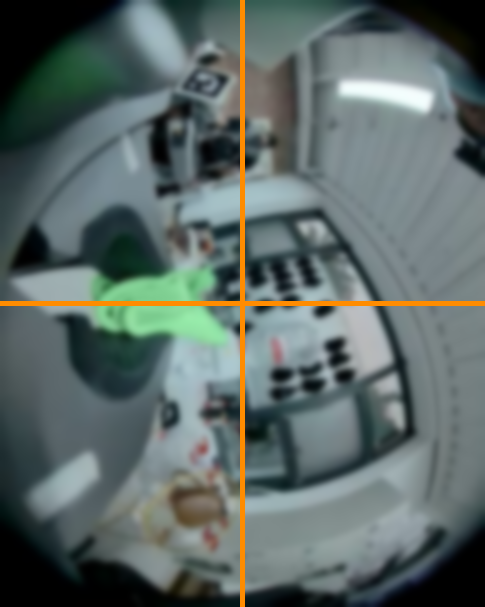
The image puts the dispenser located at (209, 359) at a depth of 0.82 meters.
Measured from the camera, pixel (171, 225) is 1.36 meters away.
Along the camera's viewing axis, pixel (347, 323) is 1.35 meters out.
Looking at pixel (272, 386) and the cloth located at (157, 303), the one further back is pixel (272, 386).
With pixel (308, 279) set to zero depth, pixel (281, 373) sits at -0.34 meters.
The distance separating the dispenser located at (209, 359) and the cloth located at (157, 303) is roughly 0.83 meters.
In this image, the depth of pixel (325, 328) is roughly 1.37 meters.
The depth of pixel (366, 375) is 1.10 meters.
